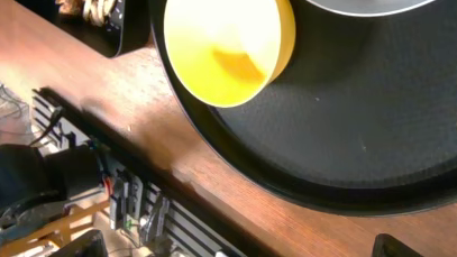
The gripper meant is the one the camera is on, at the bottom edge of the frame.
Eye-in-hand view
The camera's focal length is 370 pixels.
Along the approach vector, what's the offset from the TCP to the round black tray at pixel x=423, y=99?
Options: 11 cm | 16 cm
16 cm
What's the lateral misalignment of the round black tray relative to the jaws?
Options: right by 13 cm | left by 13 cm
right by 13 cm
